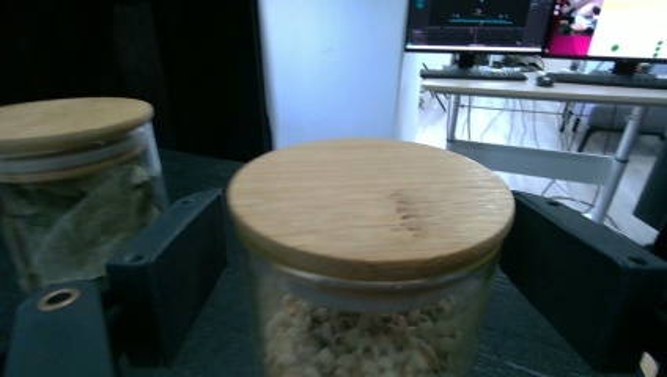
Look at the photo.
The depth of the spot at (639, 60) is 4.5 ft.
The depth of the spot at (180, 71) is 4.7 ft.
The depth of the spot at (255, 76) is 5.0 ft.
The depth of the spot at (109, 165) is 0.4 ft.
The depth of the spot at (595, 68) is 4.9 ft.
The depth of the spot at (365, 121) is 5.8 ft.
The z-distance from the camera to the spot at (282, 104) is 6.1 ft.
